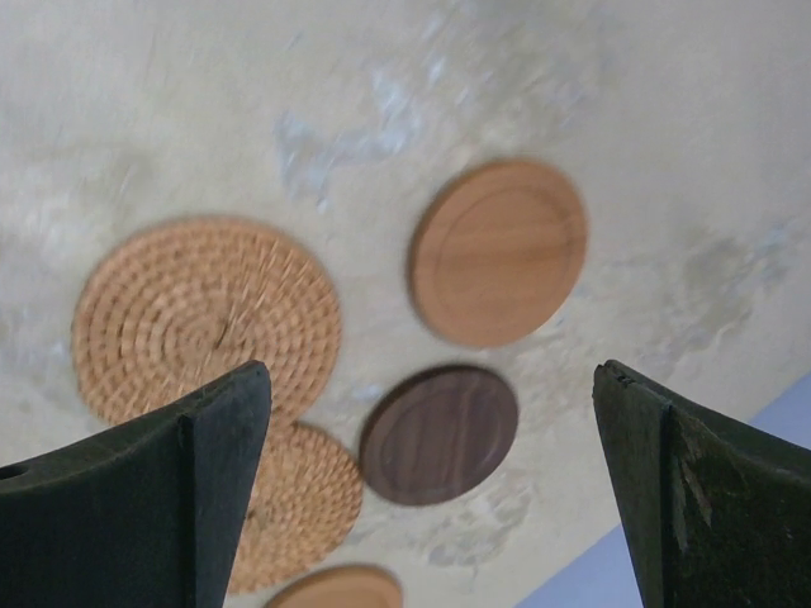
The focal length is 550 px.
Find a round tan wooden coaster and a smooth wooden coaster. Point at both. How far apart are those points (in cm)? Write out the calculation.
Round tan wooden coaster: at (499, 246), depth ≈ 24.7 cm
Smooth wooden coaster: at (440, 431), depth ≈ 28.4 cm
Gap in the image plane ≈ 9.5 cm
Depth gap = 28.4 - 24.7 = 3.7 cm
Straight-line distance = sqrt(gap in the image plane^2 + depth gap^2) = sqrt(9.5^2 + 3.7^2) = 10.2 cm
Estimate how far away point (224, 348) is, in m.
0.218
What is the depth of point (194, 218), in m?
0.196
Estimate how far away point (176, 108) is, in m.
0.178
